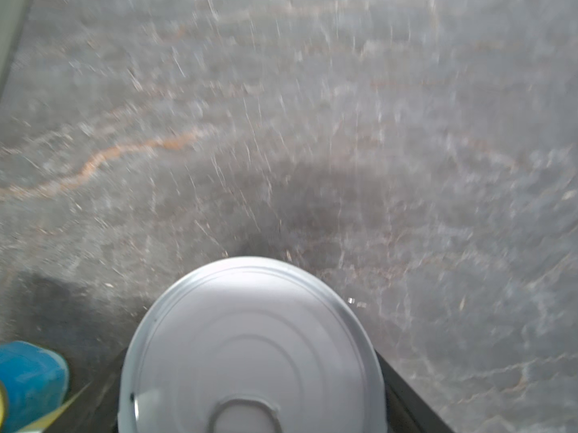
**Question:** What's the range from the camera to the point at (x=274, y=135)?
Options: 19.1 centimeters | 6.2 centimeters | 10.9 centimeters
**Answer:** 19.1 centimeters

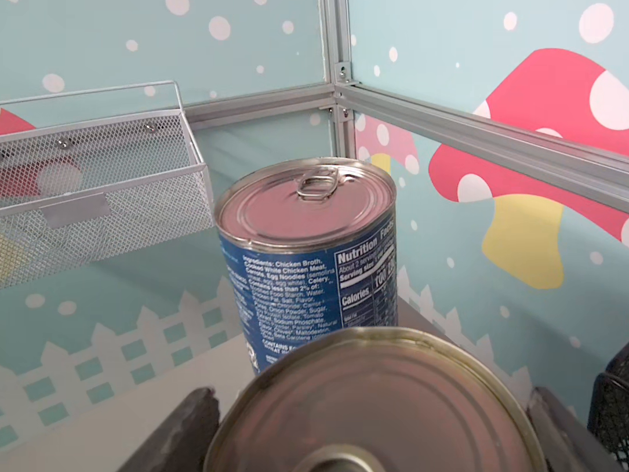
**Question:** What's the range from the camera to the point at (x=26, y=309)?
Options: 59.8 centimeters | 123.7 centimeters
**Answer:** 59.8 centimeters

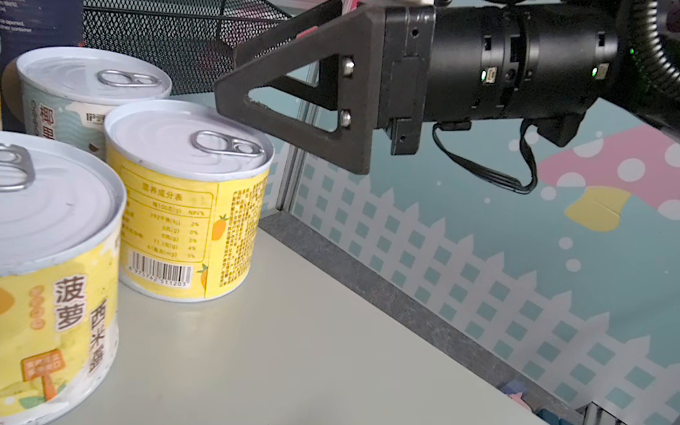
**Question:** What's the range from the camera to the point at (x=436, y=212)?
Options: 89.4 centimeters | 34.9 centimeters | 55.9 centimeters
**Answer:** 89.4 centimeters

